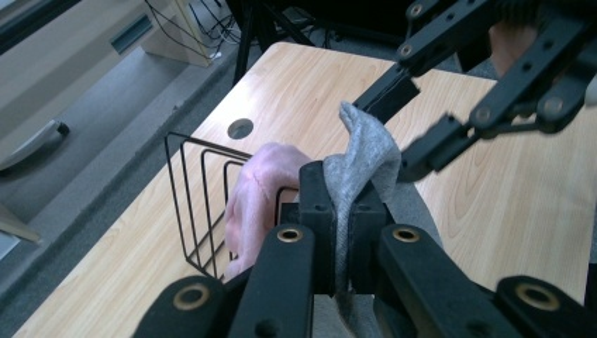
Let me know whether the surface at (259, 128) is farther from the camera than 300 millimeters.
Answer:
yes
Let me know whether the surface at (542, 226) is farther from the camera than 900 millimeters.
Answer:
no
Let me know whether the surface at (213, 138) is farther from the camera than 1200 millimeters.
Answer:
no
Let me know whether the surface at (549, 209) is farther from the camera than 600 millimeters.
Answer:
no
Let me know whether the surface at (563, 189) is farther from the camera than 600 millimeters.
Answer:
no
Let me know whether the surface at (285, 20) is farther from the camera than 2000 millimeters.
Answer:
no
